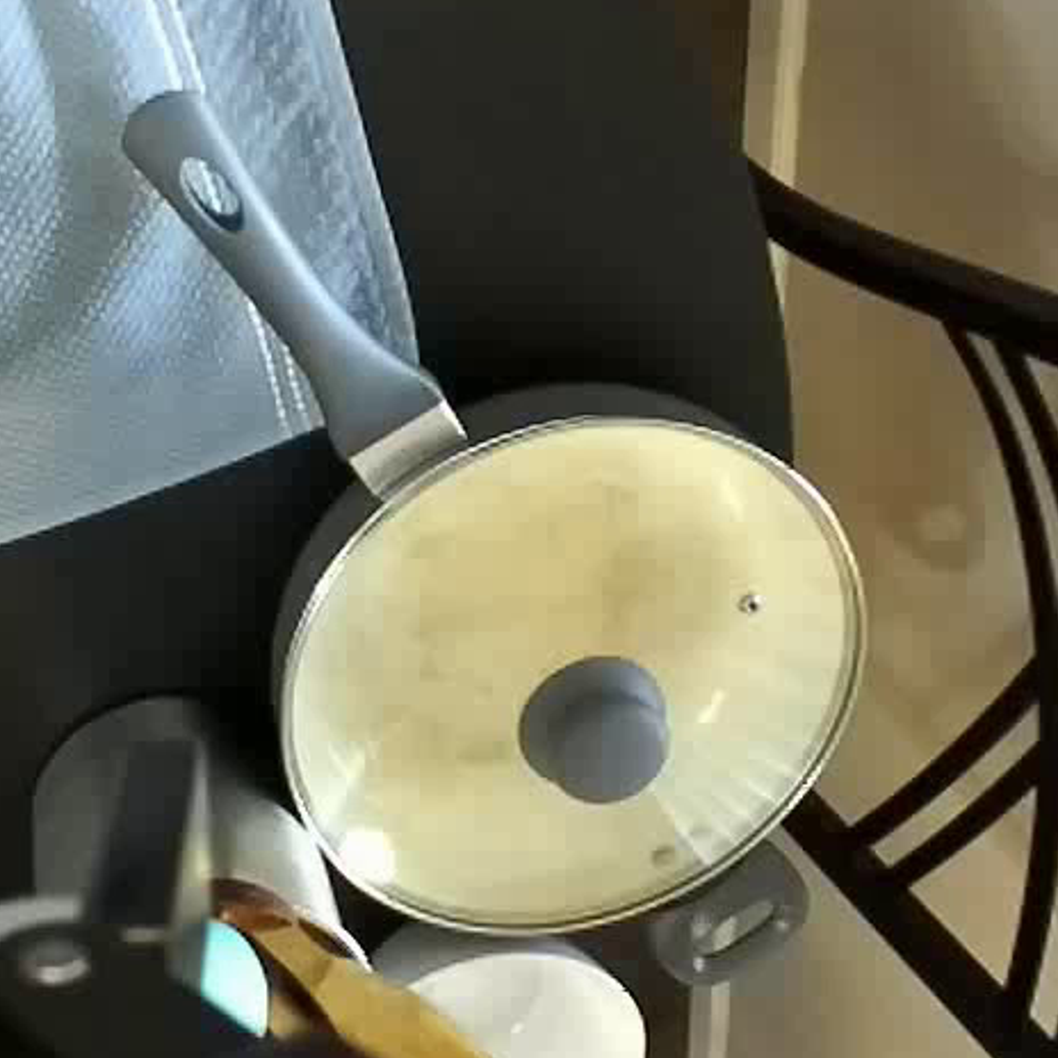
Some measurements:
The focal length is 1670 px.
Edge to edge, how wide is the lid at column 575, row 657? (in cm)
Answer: 26.2 centimetres.
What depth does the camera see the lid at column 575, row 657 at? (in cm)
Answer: 73.9 centimetres.
